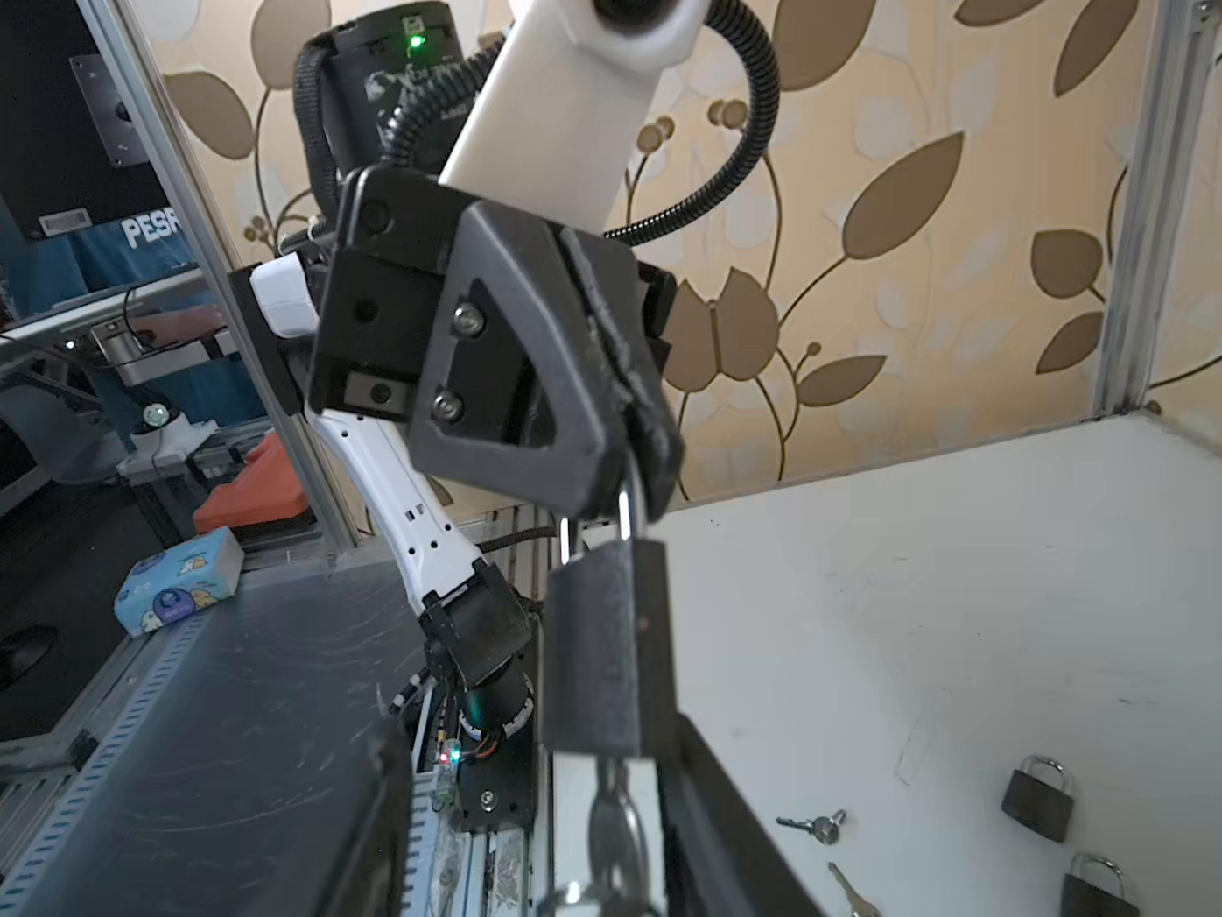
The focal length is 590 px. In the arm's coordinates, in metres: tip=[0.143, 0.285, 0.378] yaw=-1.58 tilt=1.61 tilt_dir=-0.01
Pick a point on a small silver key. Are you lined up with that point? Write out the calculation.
Small silver key: pixel (607, 806)
Spot straight below the gripper: (532, 758)
Offset right in the image ~ 0.011 m
Offset up in the image ~ -0.008 m
Image right, in the arm's axes = (cos(yaw), sin(yaw)) = (cos(-1.58), sin(-1.58)) = (-0.009, -1.000)
Image up, in the arm's axes = (-sin(yaw), cos(yaw)) = (1.000, -0.009)
Move = offset right * image right + offset up * image up = 0.011 * (-0.009, -1.000) + (-0.008) * (1.000, -0.009) = (-0.008, -0.011) m
Goal = tip + move = (0.143, 0.285) + (-0.008, -0.011) = (0.135, 0.274) m
Length of the move = sqrt((-0.008)**2 + (-0.011)**2) = 0.014 m
Lined up (within 0.02 m)? 0.014 < 0.02, so yes
